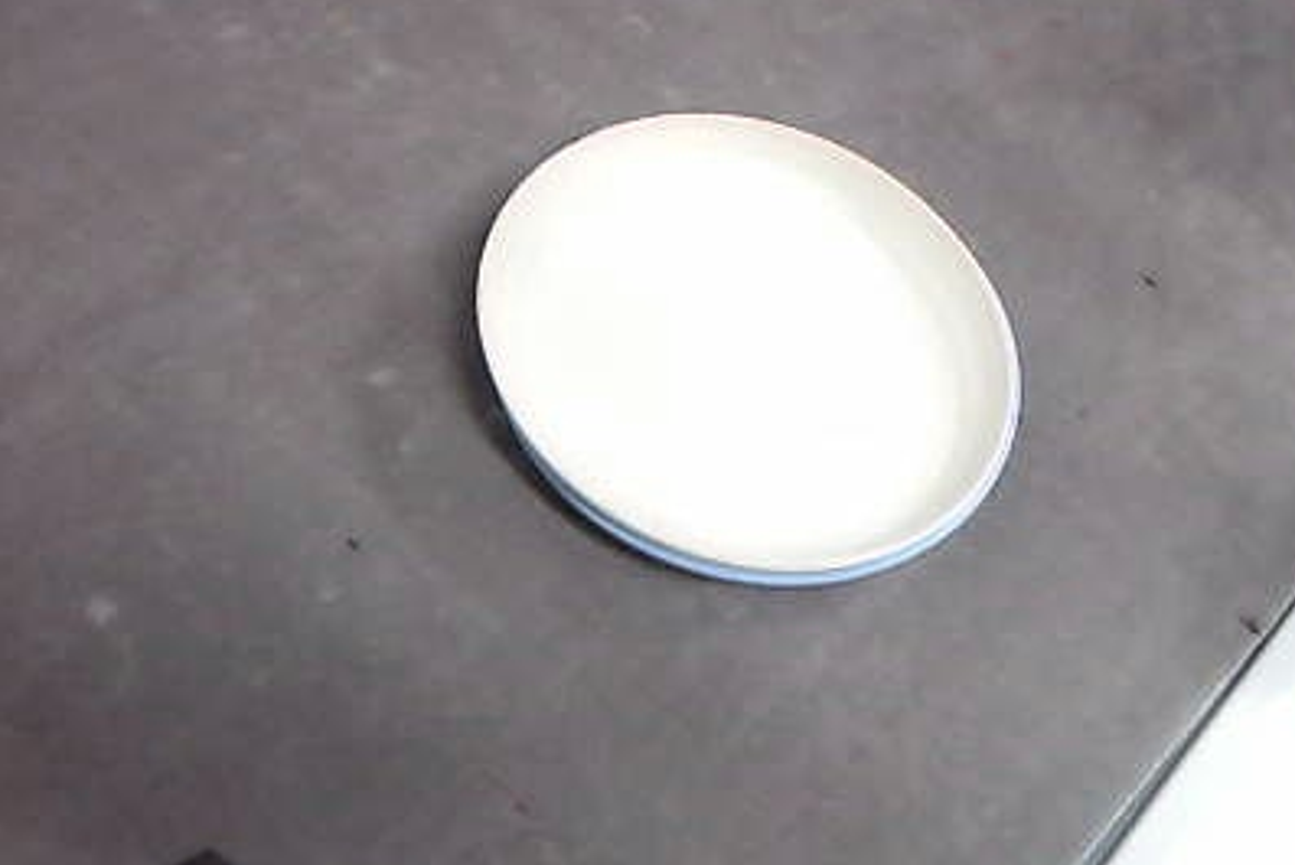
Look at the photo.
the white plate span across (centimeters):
20.2
